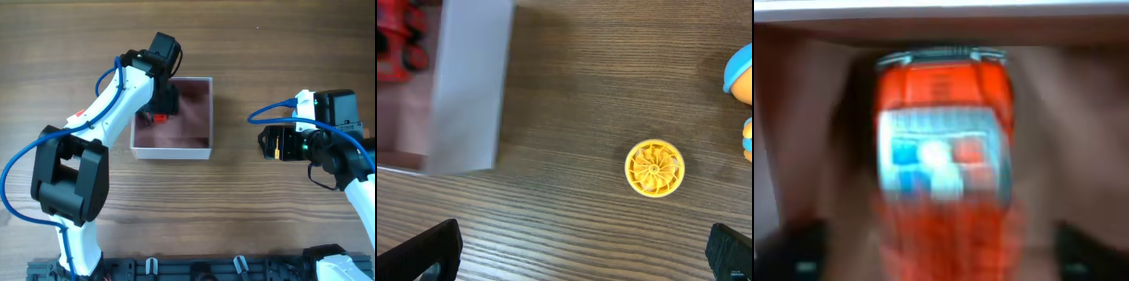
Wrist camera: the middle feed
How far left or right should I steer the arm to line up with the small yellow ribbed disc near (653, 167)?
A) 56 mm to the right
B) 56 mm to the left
A

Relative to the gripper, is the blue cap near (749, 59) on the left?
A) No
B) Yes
A

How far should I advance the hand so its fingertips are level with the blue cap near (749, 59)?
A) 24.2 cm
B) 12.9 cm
B

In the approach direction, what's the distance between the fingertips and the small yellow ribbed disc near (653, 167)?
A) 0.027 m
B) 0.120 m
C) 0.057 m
B

